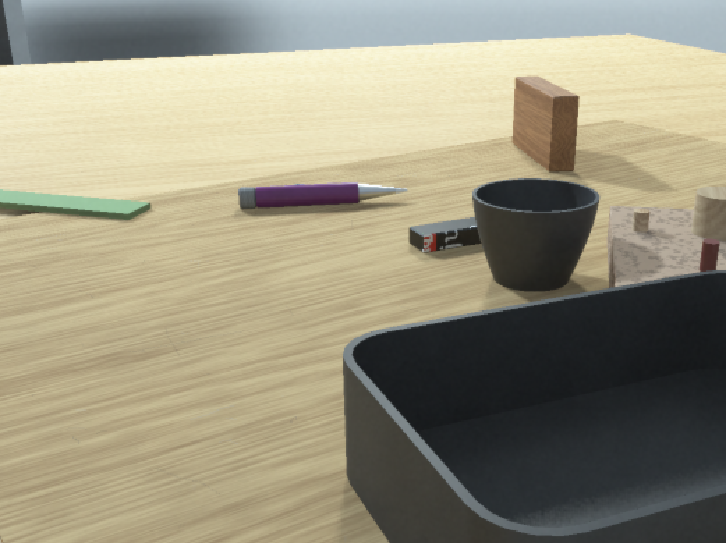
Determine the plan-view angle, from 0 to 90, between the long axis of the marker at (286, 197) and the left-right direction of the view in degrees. about 6 degrees
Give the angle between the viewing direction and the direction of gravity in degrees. about 70 degrees
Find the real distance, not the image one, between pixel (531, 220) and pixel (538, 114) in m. about 0.25 m
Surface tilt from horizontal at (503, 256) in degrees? about 72 degrees
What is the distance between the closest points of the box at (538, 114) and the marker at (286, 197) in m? about 0.11 m
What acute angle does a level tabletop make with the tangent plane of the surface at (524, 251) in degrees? about 74 degrees
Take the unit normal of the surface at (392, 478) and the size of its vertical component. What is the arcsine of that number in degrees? about 0 degrees
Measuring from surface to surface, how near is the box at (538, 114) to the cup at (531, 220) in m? about 0.17 m
